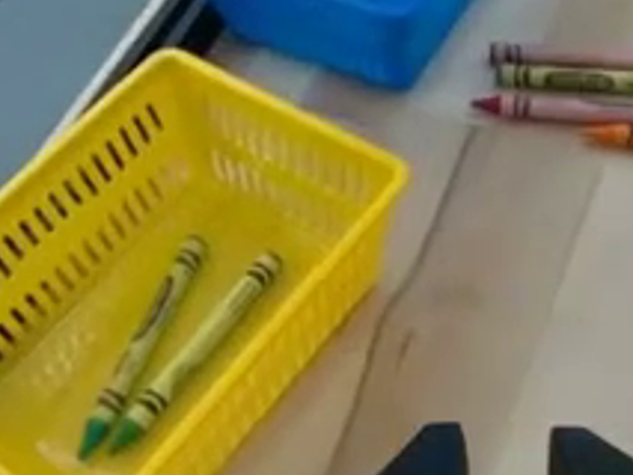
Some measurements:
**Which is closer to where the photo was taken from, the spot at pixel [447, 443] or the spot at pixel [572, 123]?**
Between the spot at pixel [447, 443] and the spot at pixel [572, 123], the one that comes first in depth is the spot at pixel [447, 443].

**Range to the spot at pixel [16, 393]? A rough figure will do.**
From the lens, the spot at pixel [16, 393] is about 35 cm away.

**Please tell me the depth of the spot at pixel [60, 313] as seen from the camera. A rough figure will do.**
Relative to the camera, the spot at pixel [60, 313] sits at a depth of 36 cm.

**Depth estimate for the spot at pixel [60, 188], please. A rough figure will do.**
The distance between the lens and the spot at pixel [60, 188] is 35 cm.

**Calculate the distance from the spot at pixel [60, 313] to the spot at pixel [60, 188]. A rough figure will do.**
The spot at pixel [60, 313] and the spot at pixel [60, 188] sit about 5 cm from each other.

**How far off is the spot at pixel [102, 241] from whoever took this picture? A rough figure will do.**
The z-distance from the camera to the spot at pixel [102, 241] is 37 cm.

